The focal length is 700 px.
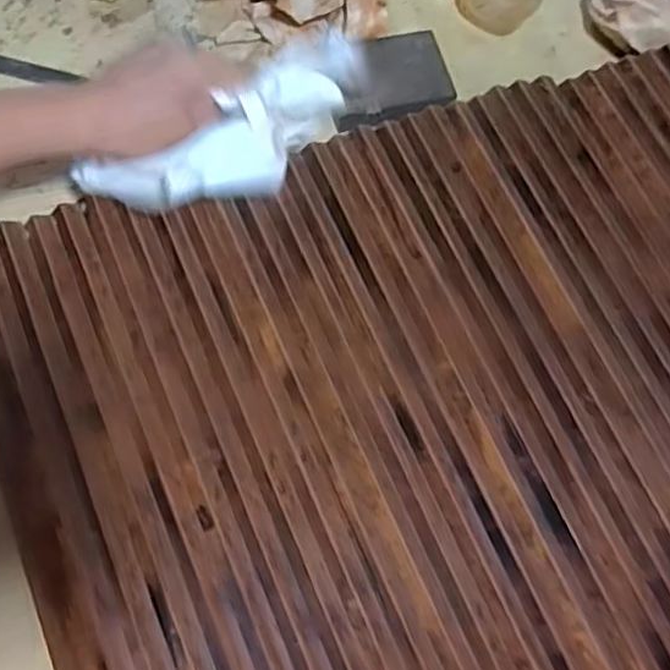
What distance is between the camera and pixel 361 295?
1.565 ft

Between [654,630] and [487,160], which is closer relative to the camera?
[654,630]

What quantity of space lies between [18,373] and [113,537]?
11.8cm

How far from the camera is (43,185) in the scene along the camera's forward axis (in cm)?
52.5

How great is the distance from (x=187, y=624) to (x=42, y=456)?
0.134 m

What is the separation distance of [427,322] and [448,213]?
0.086 m

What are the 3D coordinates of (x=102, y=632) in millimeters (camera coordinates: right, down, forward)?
(-135, 170, 397)

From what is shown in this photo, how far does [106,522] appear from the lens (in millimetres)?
414

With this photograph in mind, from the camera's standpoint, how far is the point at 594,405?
473 millimetres

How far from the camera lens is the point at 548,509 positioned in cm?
45.1

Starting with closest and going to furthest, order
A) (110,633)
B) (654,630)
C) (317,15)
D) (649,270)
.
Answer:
(110,633)
(654,630)
(649,270)
(317,15)

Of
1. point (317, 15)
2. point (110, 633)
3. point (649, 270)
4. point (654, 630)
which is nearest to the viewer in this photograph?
point (110, 633)

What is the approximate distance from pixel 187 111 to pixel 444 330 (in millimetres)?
228

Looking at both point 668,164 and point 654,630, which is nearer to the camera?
point 654,630

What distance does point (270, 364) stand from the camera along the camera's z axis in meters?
0.455

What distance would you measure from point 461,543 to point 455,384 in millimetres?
98

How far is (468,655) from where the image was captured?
0.419 meters

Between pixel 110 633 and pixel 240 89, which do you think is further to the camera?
pixel 240 89

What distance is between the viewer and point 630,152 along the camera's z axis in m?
0.539

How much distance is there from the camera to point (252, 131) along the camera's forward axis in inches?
18.47

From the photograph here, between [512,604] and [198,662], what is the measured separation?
186 millimetres

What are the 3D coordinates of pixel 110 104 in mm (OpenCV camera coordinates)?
(-143, -146, 422)

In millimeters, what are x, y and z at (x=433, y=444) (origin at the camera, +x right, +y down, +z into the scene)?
(60, 68, 451)
